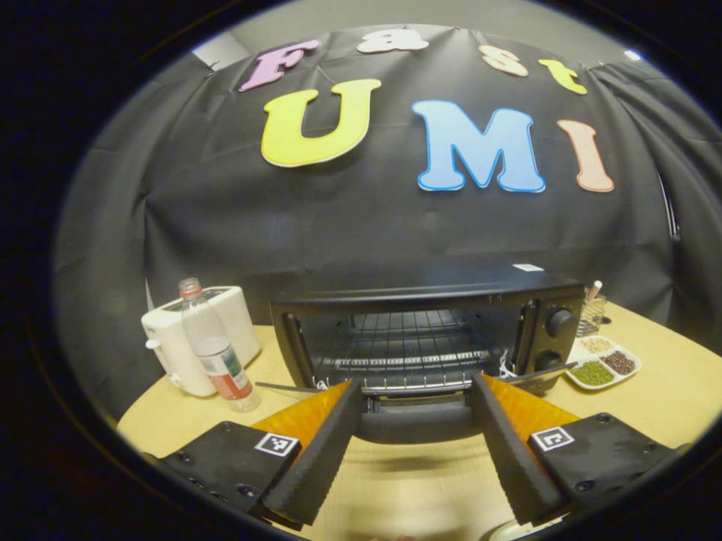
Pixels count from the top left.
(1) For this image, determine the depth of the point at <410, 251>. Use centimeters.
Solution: It's roughly 55.1 centimeters from the lens.
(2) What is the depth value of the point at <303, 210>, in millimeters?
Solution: Depth: 561 millimeters.
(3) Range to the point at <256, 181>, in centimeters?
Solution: 56.1 centimeters.
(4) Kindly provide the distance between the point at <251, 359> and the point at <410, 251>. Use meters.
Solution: It's about 0.453 meters.
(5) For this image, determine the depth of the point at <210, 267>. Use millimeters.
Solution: Approximately 620 millimeters.
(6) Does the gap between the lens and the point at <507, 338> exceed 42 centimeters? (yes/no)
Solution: no
